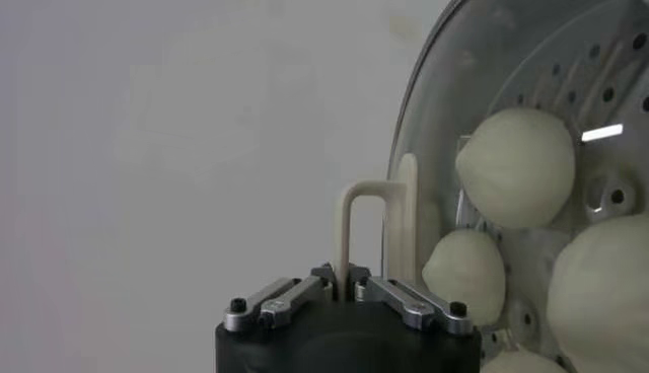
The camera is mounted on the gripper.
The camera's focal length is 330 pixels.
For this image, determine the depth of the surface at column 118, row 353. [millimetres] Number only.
500
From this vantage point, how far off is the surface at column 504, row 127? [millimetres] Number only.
208
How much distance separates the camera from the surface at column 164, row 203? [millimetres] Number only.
527
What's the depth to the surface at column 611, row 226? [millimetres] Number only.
141
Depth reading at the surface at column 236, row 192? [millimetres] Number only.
537
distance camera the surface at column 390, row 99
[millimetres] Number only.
532
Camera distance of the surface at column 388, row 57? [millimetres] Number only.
533
